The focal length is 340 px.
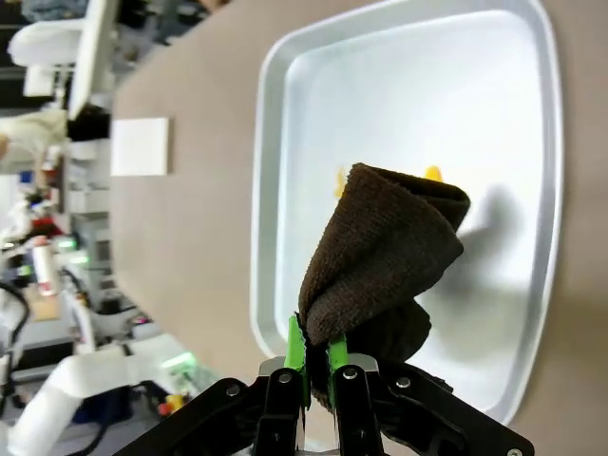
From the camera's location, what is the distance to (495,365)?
0.23 m

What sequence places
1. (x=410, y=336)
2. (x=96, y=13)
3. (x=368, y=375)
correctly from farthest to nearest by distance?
(x=96, y=13), (x=410, y=336), (x=368, y=375)

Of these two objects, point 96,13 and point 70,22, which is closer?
point 96,13

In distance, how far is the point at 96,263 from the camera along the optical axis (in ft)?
6.53

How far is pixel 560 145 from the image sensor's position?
0.570 ft

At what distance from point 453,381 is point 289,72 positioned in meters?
0.35

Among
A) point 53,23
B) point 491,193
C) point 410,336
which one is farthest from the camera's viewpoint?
point 53,23

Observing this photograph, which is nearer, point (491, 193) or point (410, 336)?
point (410, 336)

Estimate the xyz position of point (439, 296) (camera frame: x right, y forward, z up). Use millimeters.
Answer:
(110, 265, -51)

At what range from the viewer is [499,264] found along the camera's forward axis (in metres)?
0.23

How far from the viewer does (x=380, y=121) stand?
0.957 feet

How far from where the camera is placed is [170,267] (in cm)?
63.4

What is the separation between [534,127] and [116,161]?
2.152 ft

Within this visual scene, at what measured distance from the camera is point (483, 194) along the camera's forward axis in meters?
0.23

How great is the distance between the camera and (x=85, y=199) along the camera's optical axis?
266.6 centimetres

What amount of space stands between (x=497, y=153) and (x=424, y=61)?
0.10 m

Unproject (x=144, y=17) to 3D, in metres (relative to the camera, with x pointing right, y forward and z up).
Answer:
(-1.675, 2.875, 2.273)

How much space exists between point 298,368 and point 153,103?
0.71 m

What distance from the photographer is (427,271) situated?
0.404 feet

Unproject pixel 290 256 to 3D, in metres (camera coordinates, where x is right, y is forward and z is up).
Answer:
(-0.016, 0.384, -0.024)

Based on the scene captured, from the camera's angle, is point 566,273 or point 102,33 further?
point 102,33

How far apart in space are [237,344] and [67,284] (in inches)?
109.86

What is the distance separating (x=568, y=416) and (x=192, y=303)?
56.3 cm
